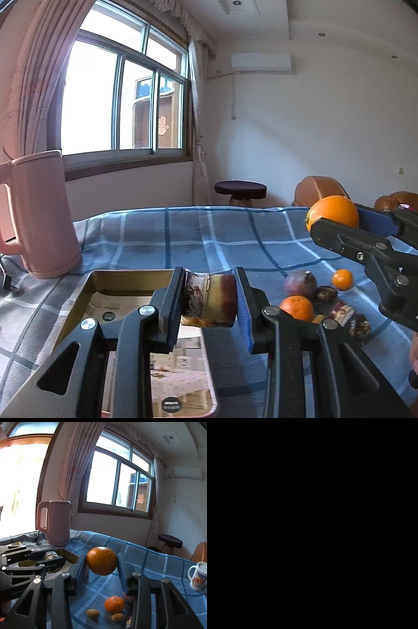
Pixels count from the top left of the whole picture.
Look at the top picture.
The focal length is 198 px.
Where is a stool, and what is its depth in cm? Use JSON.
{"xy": [240, 190], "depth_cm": 214.5}
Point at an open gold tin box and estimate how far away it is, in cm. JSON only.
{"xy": [128, 278], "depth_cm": 25.9}
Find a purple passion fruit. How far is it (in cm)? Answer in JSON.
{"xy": [300, 284], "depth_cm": 24.4}
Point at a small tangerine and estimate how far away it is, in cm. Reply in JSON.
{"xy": [342, 278], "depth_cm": 26.8}
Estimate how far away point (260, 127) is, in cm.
232.3
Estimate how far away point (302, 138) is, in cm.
216.7
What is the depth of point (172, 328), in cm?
7.2
